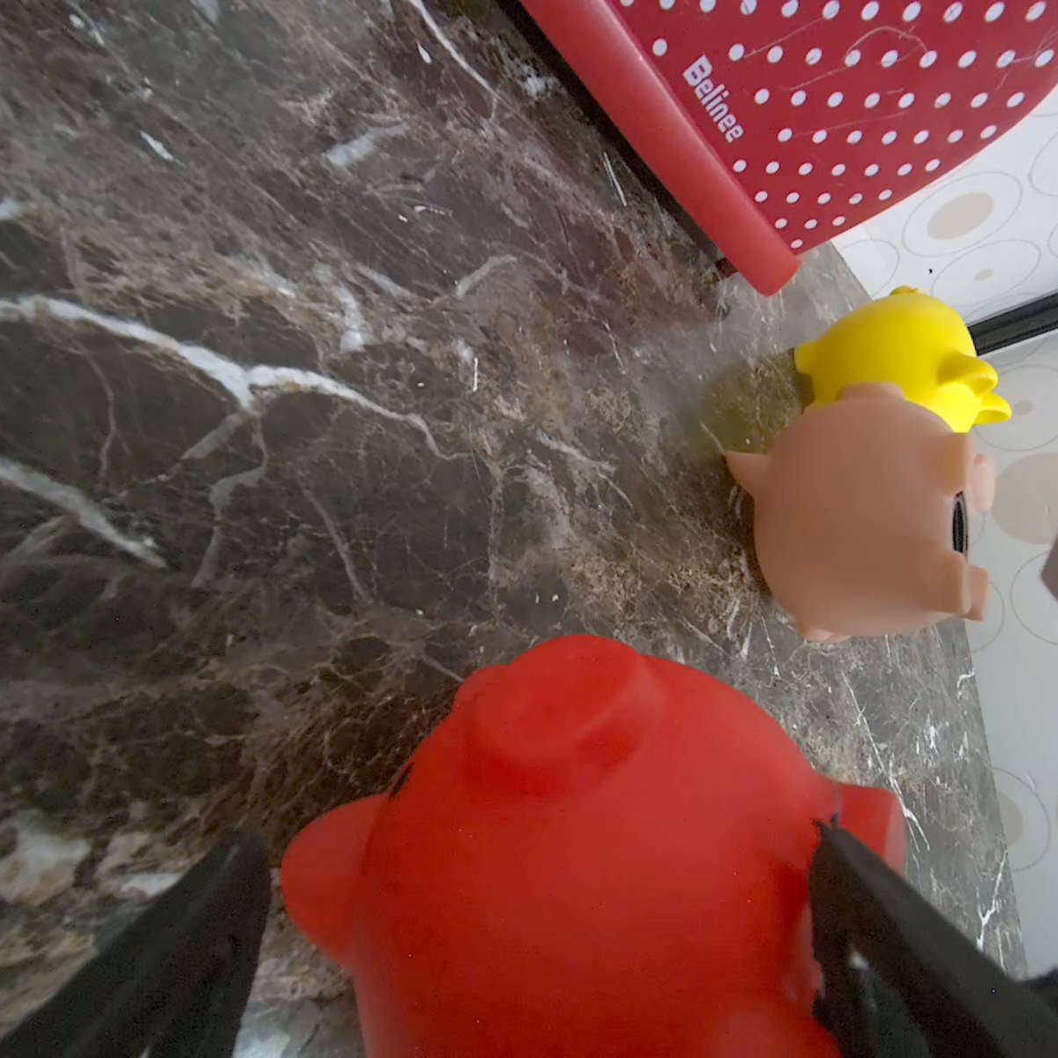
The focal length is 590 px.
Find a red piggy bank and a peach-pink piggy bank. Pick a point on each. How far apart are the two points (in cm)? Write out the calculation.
Red piggy bank: at (562, 897), depth: about 8.7 cm
Peach-pink piggy bank: at (868, 482), depth: about 27.0 cm
Offset across the image: about 16.4 cm
Depth offset = 27.0 - 8.7 = 18.3 cm
Straight-line distance = sqrt(offset across the image^2 + depth offset^2) = sqrt(16.4^2 + 18.3^2) = 24.6 cm
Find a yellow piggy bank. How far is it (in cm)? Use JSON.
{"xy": [904, 339], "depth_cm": 39.2}
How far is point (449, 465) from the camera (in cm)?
19.4
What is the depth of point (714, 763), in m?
0.102
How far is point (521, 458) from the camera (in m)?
0.219
